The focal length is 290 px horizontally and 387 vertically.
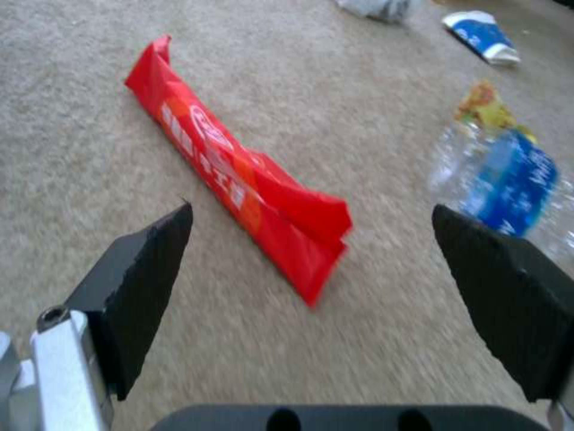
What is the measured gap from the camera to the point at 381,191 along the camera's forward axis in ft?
0.87

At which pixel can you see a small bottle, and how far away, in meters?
(509, 180), 0.229 meters

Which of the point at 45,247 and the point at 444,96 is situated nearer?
the point at 45,247

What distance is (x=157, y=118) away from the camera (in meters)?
0.24

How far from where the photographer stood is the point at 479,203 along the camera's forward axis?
0.24m

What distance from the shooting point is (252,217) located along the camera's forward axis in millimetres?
199

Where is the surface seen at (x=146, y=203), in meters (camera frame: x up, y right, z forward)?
(0.007, -0.104, 0.210)

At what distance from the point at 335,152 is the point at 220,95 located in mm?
127

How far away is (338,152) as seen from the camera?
28.4 cm

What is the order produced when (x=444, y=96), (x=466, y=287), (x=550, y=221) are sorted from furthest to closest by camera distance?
(x=444, y=96)
(x=550, y=221)
(x=466, y=287)

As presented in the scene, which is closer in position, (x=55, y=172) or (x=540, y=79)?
(x=55, y=172)

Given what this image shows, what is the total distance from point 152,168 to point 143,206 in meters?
0.03

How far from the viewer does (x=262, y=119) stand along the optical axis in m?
0.29

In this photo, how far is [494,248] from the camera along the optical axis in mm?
90

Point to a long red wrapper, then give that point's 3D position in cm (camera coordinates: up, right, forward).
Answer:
(240,180), at (1.8, -3.3, 19.6)

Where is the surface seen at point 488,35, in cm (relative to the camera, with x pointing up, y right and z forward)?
(24.9, 36.9, 52.3)

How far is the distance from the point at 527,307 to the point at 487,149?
0.686ft

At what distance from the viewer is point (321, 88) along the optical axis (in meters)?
0.34

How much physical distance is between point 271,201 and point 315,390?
3.58 inches
